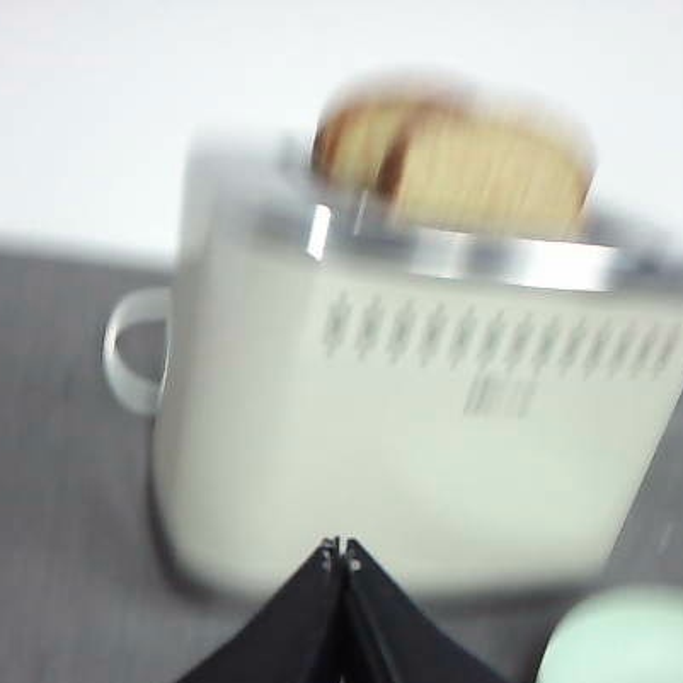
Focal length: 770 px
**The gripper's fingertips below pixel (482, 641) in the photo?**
No

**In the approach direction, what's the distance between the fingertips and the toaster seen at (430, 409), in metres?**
About 0.189 m

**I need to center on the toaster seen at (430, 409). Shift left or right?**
Right

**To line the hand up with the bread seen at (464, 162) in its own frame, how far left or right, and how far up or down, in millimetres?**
Right by 53 mm / up by 55 mm

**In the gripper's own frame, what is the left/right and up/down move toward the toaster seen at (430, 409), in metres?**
Right by 0.038 m / down by 0.042 m

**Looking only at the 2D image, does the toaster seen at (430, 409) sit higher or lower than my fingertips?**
Higher

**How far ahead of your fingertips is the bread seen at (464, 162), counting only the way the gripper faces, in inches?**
About 9.2 in

